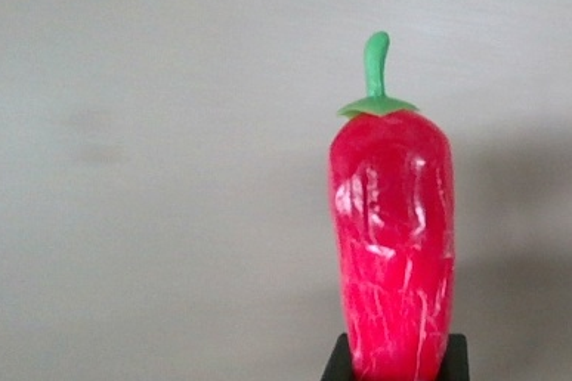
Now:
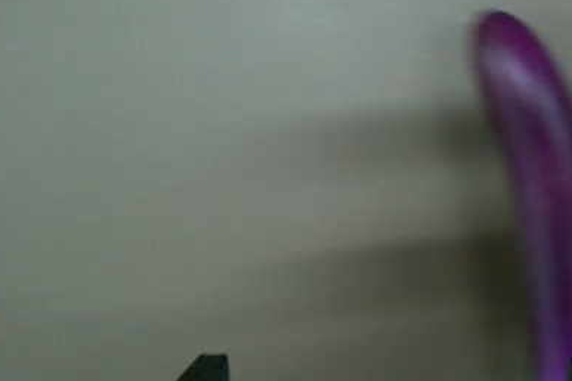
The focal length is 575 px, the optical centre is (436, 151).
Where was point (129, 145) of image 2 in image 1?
hidden
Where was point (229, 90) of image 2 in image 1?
[549, 122]
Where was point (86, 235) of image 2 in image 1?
hidden
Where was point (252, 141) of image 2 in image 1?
[571, 176]
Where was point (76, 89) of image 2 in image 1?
hidden
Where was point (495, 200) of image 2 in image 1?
out of view
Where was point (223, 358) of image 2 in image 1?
on the gripper
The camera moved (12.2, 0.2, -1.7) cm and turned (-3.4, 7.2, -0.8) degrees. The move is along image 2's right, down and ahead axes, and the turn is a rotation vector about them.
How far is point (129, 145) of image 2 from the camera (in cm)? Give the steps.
Same point in image 1: hidden, so can't triangulate
Depth by eye ~ 28.8 cm
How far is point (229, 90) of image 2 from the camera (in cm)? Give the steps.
Same point in image 1: (549, 122)
Lens distortion: small
With the camera's turn undone = (549, 122) rotated by (3.4, -7.2, 0.8) degrees = (476, 89)
Shift in x = 476 - 229 = 247 px
Pixels from centre = 476 - 436 = 40 px
Depth = (focal length * move right - pixels from centre * move ahead) / shift = (575 * 12.2 - 40 * (-1.7)) / 247 = (7015 - (-68)) / 247 = 7083 / 247 = 28.7 cm
